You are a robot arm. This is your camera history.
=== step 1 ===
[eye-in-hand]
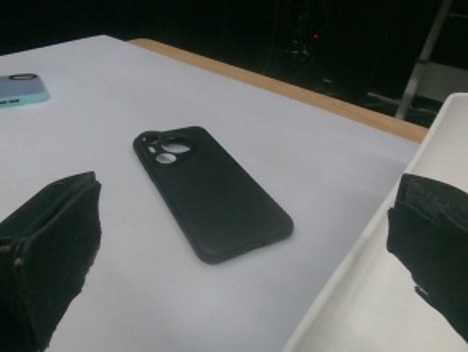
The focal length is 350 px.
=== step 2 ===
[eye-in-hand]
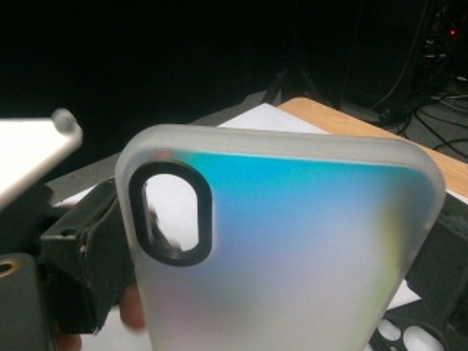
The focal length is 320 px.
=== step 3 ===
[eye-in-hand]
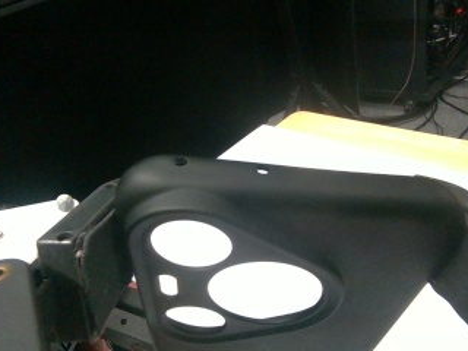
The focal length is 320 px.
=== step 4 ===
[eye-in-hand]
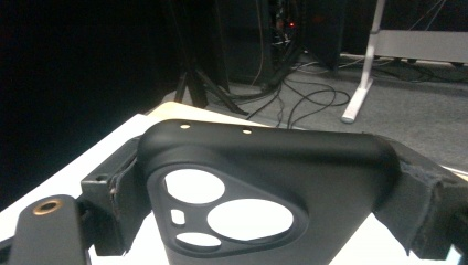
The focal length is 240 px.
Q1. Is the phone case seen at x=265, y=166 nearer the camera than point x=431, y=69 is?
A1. yep

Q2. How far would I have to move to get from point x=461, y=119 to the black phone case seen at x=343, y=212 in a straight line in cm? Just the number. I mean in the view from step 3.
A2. 174

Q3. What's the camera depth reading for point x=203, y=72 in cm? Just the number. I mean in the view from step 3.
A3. 123

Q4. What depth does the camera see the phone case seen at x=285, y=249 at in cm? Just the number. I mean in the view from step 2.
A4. 7

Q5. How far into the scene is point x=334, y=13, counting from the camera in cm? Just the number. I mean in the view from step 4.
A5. 141

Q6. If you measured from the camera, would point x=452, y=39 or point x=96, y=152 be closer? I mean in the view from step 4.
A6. point x=96, y=152

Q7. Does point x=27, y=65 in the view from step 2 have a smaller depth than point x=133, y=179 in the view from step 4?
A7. nope

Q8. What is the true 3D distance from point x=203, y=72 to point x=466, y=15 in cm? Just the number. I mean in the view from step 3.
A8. 140

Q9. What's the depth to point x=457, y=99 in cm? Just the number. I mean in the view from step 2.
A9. 177

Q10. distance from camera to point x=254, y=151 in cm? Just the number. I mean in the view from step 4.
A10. 7

